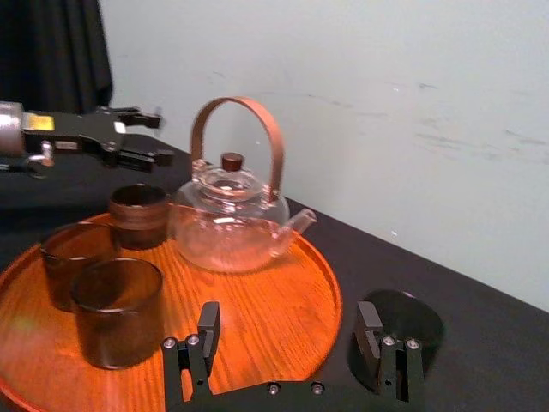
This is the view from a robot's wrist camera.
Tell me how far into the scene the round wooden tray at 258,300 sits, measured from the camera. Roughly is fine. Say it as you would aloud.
thirty-five centimetres
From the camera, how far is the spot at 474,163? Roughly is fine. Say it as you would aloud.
forty-two centimetres
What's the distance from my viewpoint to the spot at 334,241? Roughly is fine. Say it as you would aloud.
forty-nine centimetres
